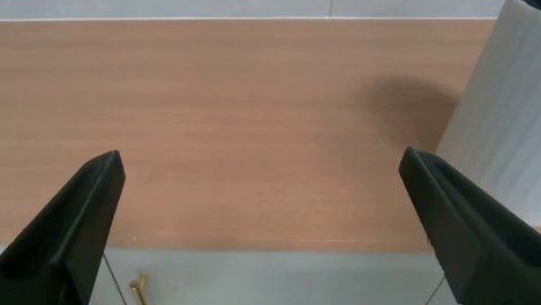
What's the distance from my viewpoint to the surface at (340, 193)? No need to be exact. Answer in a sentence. The picture puts the surface at (340, 193) at a depth of 42 cm.
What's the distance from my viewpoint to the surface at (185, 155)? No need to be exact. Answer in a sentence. The picture puts the surface at (185, 155) at a depth of 46 cm.
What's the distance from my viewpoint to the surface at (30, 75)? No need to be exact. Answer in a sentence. The picture puts the surface at (30, 75) at a depth of 60 cm.
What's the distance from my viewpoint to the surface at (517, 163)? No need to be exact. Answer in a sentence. The picture puts the surface at (517, 163) at a depth of 36 cm.
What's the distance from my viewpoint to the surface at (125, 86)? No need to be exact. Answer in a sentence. The picture puts the surface at (125, 86) at a depth of 58 cm.
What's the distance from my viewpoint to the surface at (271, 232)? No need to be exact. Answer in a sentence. The picture puts the surface at (271, 232) at a depth of 37 cm.
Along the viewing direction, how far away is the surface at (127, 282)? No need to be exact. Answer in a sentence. The camera depth at the surface at (127, 282) is 41 cm.
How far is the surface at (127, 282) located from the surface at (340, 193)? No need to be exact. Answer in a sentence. The Euclidean distance from the surface at (127, 282) to the surface at (340, 193) measures 26 cm.
